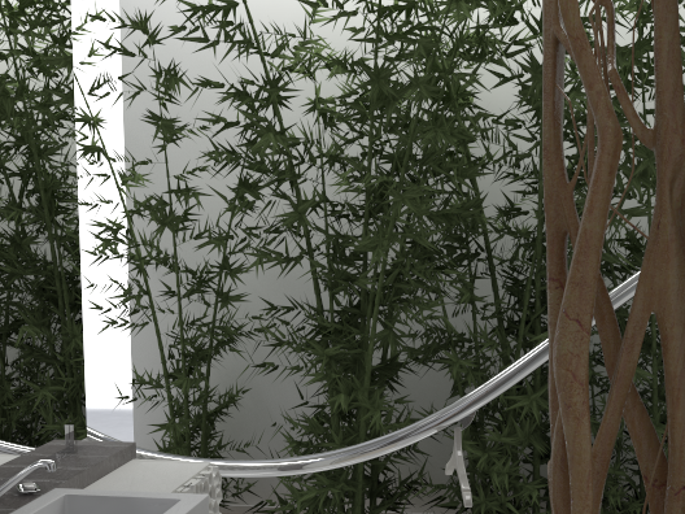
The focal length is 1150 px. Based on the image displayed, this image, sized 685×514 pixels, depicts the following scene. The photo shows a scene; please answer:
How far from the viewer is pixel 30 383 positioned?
2899 millimetres

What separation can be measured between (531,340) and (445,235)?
2.07 feet

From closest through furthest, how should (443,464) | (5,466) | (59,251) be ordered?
1. (5,466)
2. (59,251)
3. (443,464)

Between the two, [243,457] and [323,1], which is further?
[243,457]

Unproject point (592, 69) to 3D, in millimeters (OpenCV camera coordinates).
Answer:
(394, -295, 1840)

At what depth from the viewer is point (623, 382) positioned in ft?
6.32

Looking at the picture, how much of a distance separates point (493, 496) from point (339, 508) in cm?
72

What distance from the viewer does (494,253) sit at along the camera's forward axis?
5.93 m

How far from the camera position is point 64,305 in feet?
10.2

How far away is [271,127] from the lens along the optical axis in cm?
519

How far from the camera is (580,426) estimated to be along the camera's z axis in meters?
1.88

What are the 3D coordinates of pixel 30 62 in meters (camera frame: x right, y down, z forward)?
(-0.79, -0.49, 2.93)

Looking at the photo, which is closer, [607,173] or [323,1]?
[607,173]

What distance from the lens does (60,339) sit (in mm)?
3074

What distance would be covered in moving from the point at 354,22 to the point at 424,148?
1.02 metres

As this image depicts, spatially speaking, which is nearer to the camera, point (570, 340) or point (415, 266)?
point (570, 340)

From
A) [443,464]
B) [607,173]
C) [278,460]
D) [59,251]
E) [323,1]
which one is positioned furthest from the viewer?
[443,464]

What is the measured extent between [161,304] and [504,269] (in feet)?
6.45

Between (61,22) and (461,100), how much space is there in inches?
105

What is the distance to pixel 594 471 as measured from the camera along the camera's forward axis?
1.94 m

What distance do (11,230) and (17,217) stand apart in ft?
0.16

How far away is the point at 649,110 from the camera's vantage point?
16.7ft

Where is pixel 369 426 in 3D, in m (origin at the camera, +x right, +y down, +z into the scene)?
(0.12, 0.76, 5.12)
